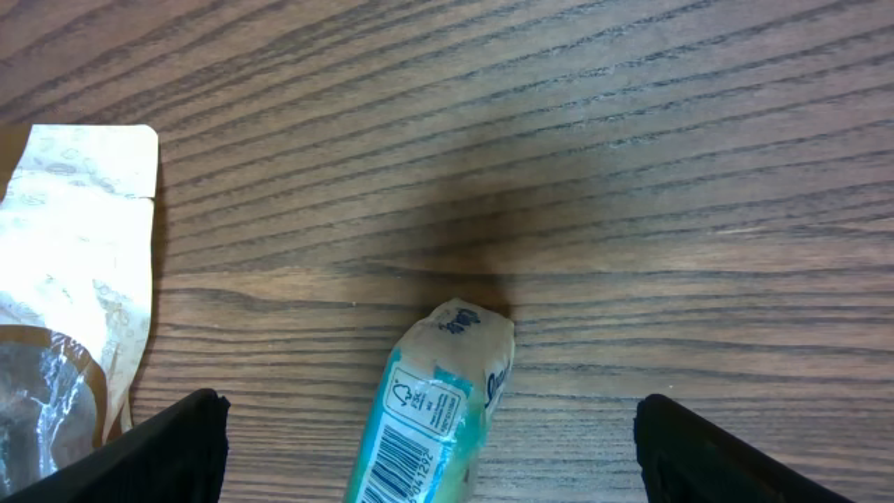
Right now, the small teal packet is 0.2 inches from the gripper tips.
